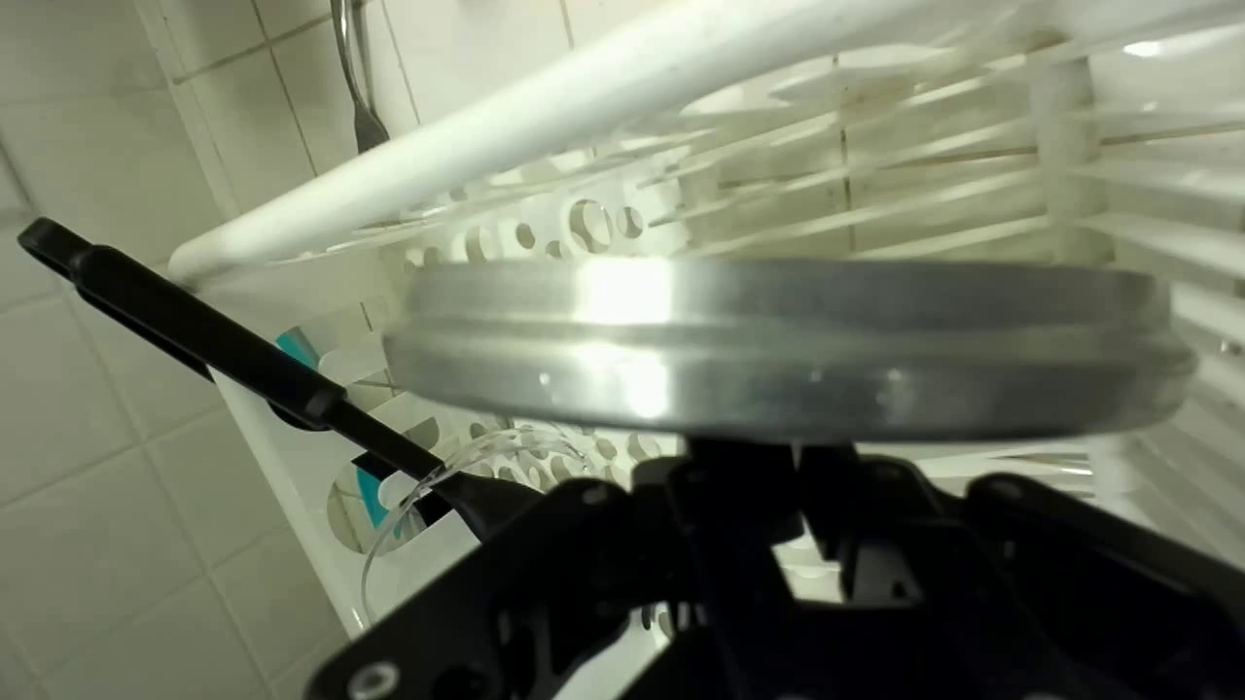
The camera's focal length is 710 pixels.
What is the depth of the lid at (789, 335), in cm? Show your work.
Real size ≈ 2.4 cm
Opposite edges: (788, 440), (791, 259)
Size in pixels = √((791 - 788)² + (440 - 259)²) = 181 px
Distance = focal length · real size / size in pixels = 710 · 2.4 / 181 = 9.4 cm
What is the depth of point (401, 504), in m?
0.398
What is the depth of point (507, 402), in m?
0.111
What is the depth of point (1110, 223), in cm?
20.2
